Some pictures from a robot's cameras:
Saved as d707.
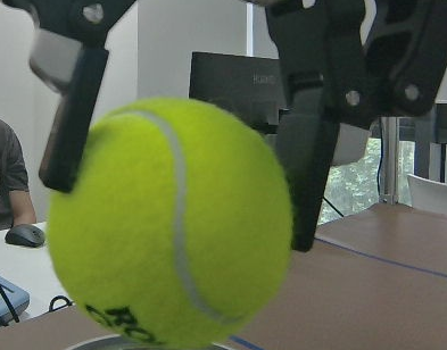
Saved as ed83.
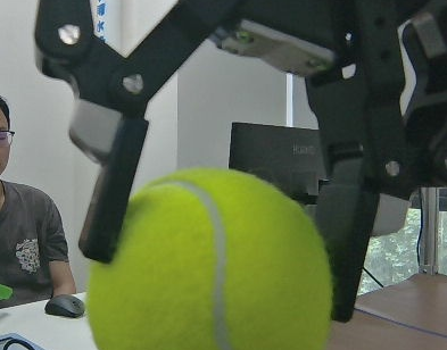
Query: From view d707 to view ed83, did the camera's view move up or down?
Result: up
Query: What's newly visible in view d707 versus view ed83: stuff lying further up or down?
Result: down
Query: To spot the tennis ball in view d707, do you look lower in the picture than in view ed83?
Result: no
